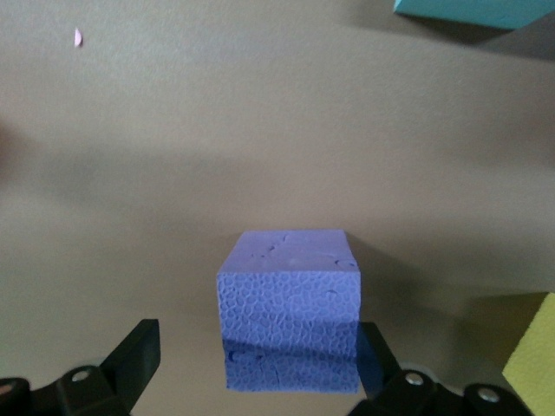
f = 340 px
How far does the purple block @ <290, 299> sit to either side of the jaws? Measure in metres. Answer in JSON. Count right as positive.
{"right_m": 0.015}
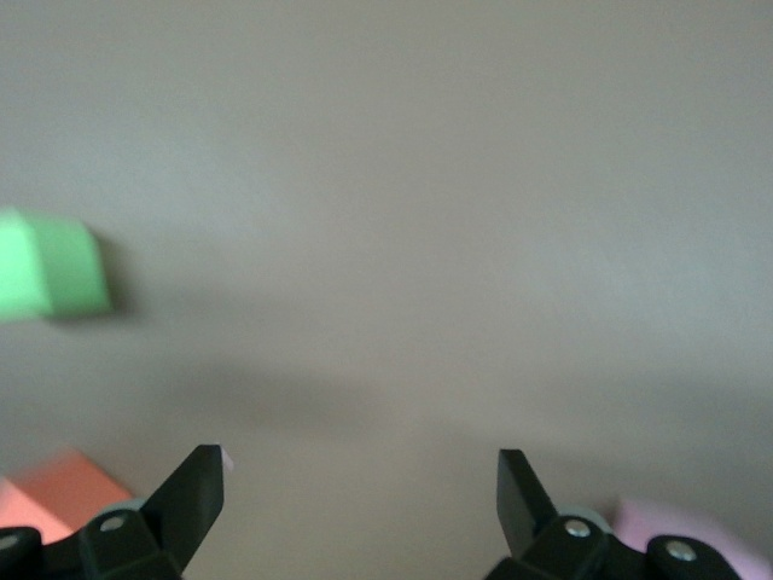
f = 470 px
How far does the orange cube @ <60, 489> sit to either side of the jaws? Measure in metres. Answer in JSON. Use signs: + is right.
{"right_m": -0.224}
